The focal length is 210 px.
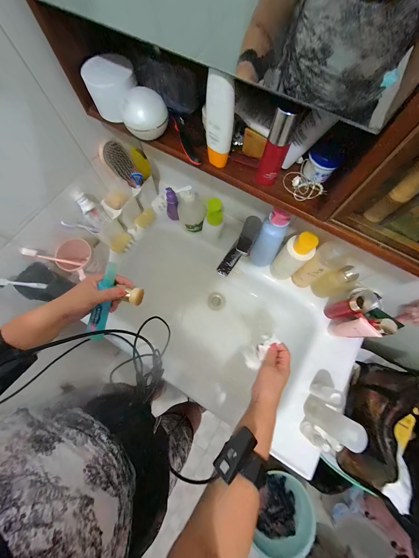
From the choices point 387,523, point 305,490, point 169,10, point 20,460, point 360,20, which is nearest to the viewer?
point 20,460

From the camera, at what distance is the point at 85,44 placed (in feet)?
0.99

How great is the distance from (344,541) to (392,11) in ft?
6.26

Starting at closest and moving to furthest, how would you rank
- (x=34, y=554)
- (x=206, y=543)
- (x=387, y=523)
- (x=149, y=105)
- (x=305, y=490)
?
(x=34, y=554) → (x=206, y=543) → (x=149, y=105) → (x=387, y=523) → (x=305, y=490)

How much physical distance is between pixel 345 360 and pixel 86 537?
59.2cm

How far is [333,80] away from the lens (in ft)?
1.65

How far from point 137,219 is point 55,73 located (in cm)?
33.2

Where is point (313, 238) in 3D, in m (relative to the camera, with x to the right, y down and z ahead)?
(0.225, -0.087, 0.443)

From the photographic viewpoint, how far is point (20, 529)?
6.60 inches

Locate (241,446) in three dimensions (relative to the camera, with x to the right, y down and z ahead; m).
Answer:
(0.048, 0.250, 0.306)

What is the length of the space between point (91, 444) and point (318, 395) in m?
0.46

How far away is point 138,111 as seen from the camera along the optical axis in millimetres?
334

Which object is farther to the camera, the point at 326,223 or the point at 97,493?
the point at 326,223

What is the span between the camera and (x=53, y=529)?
18.0cm

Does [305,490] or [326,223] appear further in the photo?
[305,490]

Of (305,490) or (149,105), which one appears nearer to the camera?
(149,105)

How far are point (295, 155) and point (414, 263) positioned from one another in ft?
0.78

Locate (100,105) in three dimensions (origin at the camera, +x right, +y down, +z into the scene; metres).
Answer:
(-0.186, -0.297, 0.351)

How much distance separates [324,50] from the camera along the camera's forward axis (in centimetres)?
47.3

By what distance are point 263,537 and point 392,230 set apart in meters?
1.33

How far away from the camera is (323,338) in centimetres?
56.7

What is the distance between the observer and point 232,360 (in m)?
0.61

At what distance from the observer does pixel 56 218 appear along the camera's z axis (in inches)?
19.49
